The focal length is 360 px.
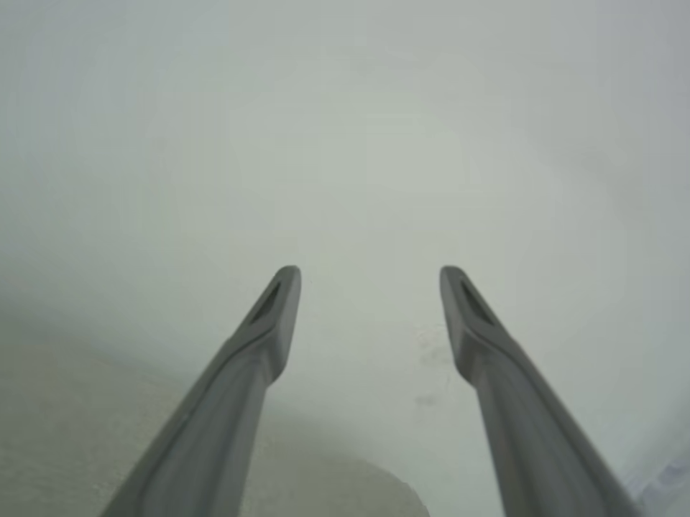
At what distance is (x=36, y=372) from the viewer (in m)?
0.347

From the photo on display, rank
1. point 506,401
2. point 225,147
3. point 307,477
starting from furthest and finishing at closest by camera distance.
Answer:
point 225,147, point 307,477, point 506,401

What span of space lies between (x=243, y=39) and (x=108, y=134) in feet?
0.725

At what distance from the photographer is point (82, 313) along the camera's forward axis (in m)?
0.552

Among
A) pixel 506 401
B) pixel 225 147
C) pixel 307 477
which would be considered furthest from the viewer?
pixel 225 147

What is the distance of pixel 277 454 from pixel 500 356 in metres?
0.382

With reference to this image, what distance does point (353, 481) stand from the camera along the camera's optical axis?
40.1cm

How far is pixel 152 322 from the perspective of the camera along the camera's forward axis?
555 mm

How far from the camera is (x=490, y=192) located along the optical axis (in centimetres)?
48.9

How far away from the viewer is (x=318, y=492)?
364mm

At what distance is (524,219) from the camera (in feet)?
1.636

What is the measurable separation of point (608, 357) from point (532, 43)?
510 millimetres

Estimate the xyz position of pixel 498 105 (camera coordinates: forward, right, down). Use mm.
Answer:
(455, 206, -207)

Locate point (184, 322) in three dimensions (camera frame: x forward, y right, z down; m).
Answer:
(0.555, -0.249, 0.098)

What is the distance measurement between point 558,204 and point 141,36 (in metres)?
0.606

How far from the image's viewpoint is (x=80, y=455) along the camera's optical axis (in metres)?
0.292

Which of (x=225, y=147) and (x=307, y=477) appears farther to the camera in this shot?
(x=225, y=147)

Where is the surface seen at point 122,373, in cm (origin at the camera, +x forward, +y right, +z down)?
(39.6, -24.7, 12.7)

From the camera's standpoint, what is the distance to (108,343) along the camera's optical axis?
0.565 meters

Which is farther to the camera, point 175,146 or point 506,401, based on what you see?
point 175,146

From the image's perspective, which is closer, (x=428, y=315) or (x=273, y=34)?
(x=273, y=34)

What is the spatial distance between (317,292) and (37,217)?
0.416 m

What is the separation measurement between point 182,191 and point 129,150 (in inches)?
3.41
